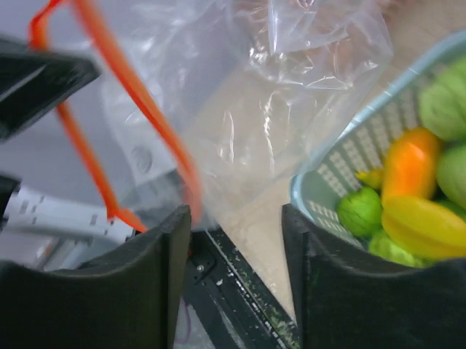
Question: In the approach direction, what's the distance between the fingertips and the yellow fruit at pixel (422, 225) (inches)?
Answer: approx. 2.8 in

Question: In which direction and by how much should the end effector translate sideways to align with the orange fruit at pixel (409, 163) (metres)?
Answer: right 0.220 m

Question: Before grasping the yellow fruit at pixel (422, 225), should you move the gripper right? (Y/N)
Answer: Y

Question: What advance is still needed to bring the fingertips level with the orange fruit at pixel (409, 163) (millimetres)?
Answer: approx. 159 mm

